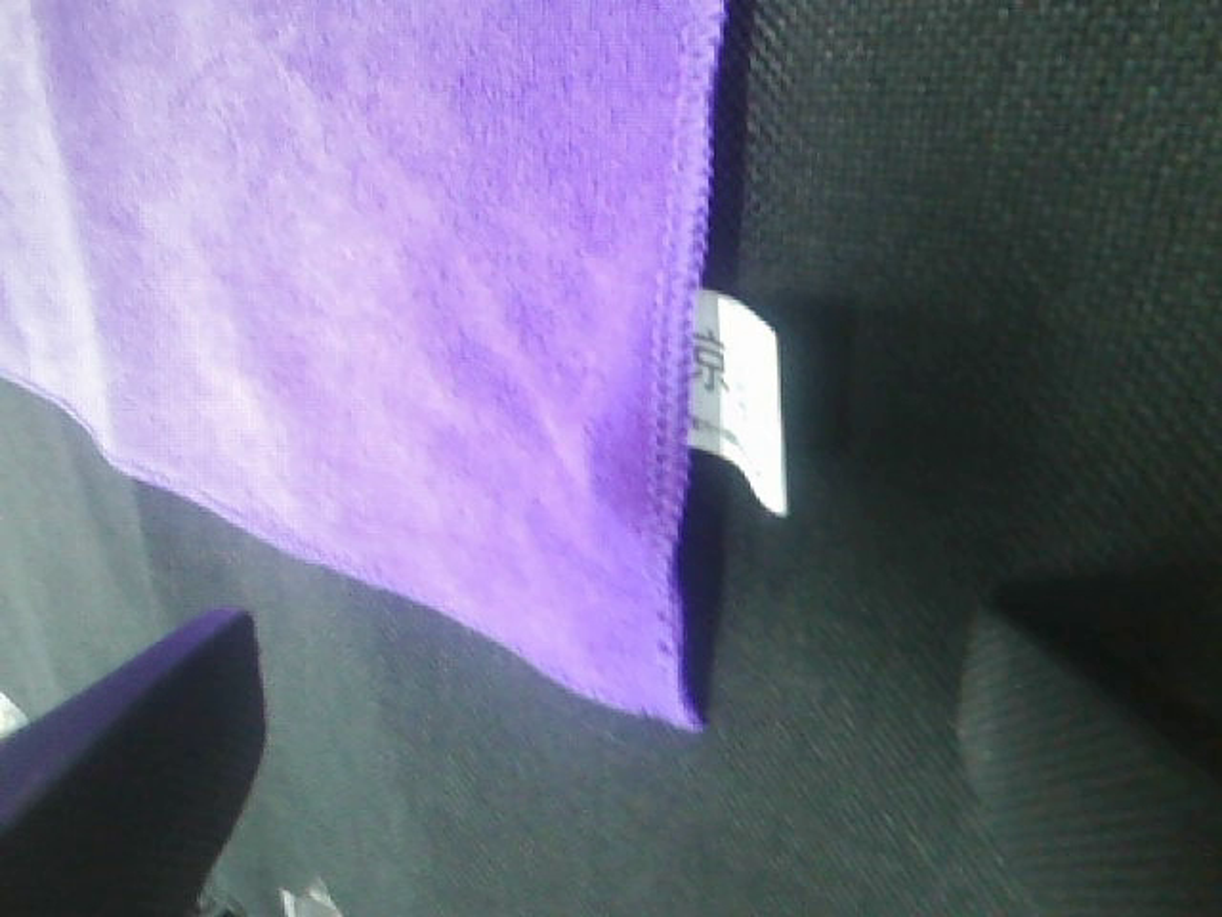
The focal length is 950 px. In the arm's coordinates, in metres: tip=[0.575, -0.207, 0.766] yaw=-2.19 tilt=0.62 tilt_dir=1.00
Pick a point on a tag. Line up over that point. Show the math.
Tag: pixel (743, 402)
Where the gripper would land: (731, 568)
Gap right in the image ≈ 0.001 m
Gap up in the image ≈ 0.028 m
Image right, in the arm's axes = (cos(yaw), sin(yaw)) = (cos(-2.19), sin(-2.19)) = (-0.580, -0.814)
Image up, in the arm's axes = (-sin(yaw), cos(yaw)) = (0.814, -0.580)
Move = gap right × image right + gap up × image up = 0.001 × (-0.580, -0.814) + 0.028 × (0.814, -0.580) = (0.022, -0.017) m
Goal = tip + move = (0.575, -0.207) + (0.022, -0.017) = (0.597, -0.224) m
Length of the move = √(0.022² + (-0.017)²) = 0.028 m
Lined up before moving (within 0.02 m)? 0.028 ≥ 0.02, so no
